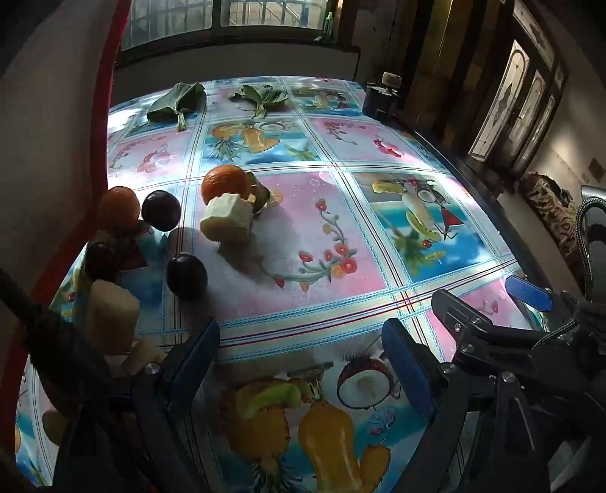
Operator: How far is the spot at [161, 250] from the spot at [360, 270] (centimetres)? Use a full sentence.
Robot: The real-world distance between the spot at [161, 250] and the spot at [360, 270] is approximately 14.6 cm.
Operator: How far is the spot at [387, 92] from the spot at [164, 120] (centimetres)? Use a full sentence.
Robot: The real-world distance between the spot at [387, 92] and the spot at [164, 120] is approximately 38.9 cm.
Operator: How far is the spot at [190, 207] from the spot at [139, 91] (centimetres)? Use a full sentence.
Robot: The real-world distance between the spot at [190, 207] and the spot at [139, 91] is approximately 120.4 cm.
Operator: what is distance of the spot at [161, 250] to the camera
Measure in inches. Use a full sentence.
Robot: The spot at [161, 250] is at a depth of 6.0 in.
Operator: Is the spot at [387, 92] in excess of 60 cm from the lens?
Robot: no
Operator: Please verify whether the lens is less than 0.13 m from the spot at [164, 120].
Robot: no
